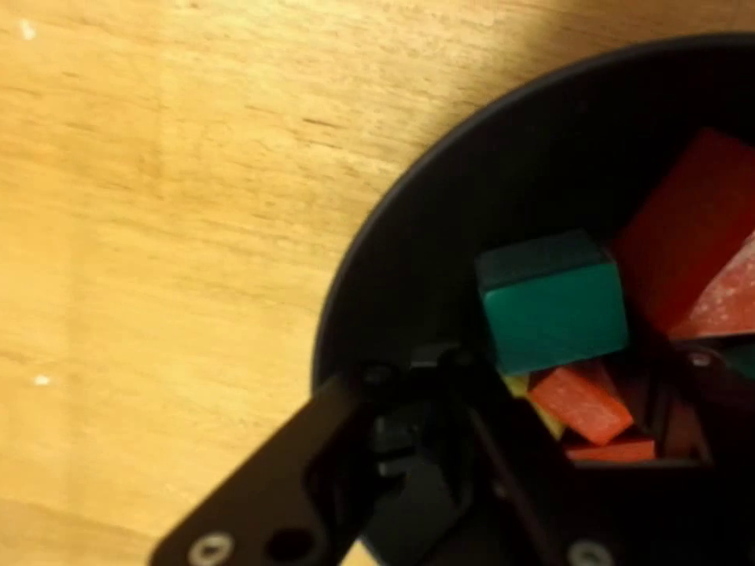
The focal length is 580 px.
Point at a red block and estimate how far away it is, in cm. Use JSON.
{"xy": [724, 245], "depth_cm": 13.5}
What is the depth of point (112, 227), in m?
0.199
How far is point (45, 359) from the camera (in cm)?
22.2
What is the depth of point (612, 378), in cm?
16.4
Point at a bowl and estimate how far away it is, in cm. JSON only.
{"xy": [528, 182], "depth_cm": 16.6}
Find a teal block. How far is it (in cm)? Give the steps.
Pixel: (555, 307)
Opposite edges: (485, 317), (621, 284)
Span in the image = √((621 − 485)² + (317 − 284)²) = 140 px
Actual span ≈ 3.4 cm
Distance = focal length × actual span / span in the image = 580 × 3.4 / 140 = 14.1 cm
